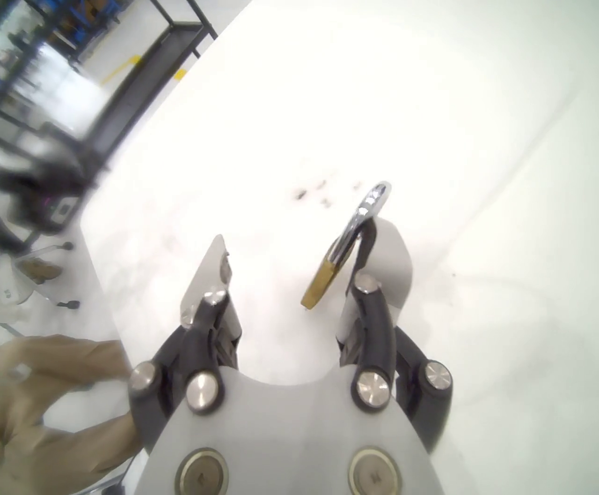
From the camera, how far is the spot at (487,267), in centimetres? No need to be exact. 13 centimetres.
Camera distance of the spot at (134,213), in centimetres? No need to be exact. It's roughly 28 centimetres from the lens.
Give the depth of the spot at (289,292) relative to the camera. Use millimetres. Its depth is about 170 millimetres.
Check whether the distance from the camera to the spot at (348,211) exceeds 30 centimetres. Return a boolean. False
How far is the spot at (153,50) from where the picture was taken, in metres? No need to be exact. Around 0.92 metres.
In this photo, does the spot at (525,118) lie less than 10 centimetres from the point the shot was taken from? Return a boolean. False
